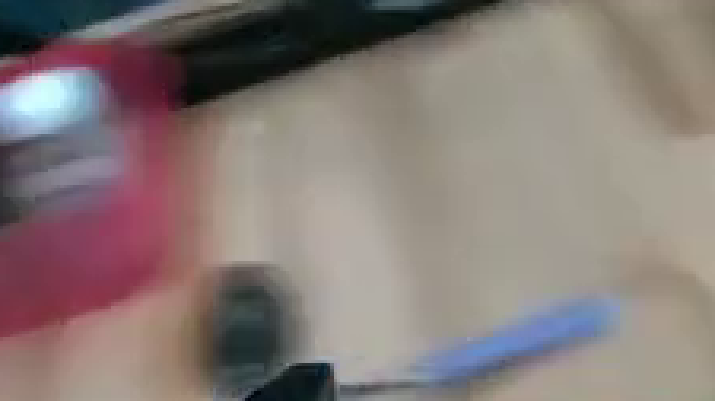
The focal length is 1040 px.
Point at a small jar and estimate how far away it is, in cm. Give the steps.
Location: (46, 119)
Edges: (29, 73), (78, 201)
Span in pixels = √((78 − 29)² + (201 − 73)²) = 137 px
Real span ≈ 6.7 cm
Distance = focal length × real span ÷ span in pixels = 1040 × 6.7 ÷ 137 = 50.9 cm
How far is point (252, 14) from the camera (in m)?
0.737
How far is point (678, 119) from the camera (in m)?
0.545
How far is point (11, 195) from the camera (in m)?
0.552
